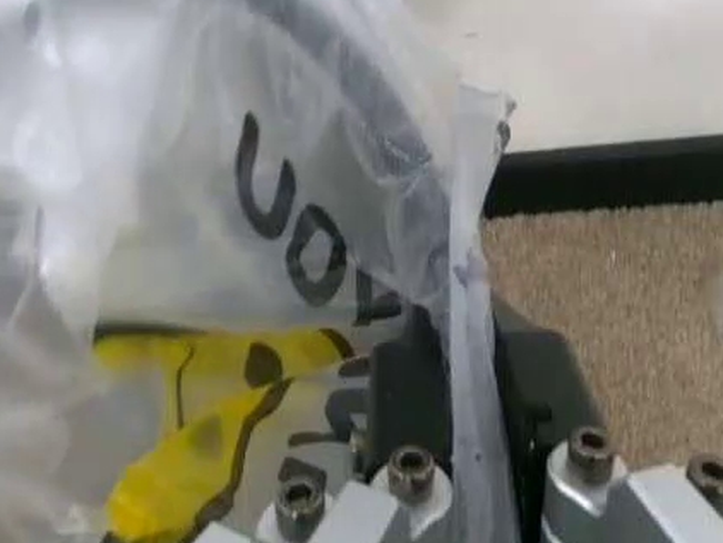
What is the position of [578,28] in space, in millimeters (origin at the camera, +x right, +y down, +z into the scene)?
(147, -123, 375)

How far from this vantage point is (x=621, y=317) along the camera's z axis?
0.41m

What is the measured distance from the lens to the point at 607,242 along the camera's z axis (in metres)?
0.44

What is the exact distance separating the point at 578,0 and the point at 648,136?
11.1 centimetres

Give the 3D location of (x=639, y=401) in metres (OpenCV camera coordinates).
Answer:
(0.197, 0.069, 0.378)

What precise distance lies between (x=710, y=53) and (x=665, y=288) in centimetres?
12.8

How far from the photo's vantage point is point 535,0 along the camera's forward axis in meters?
0.37

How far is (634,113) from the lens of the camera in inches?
16.14

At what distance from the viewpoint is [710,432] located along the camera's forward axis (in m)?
0.36

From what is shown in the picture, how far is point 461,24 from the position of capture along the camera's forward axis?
0.38m

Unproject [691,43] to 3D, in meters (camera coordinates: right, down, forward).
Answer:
(0.225, -0.116, 0.372)

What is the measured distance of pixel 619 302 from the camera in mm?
416

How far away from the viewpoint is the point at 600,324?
0.41m

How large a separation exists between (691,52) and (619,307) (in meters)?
0.14

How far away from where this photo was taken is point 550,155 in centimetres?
43.8
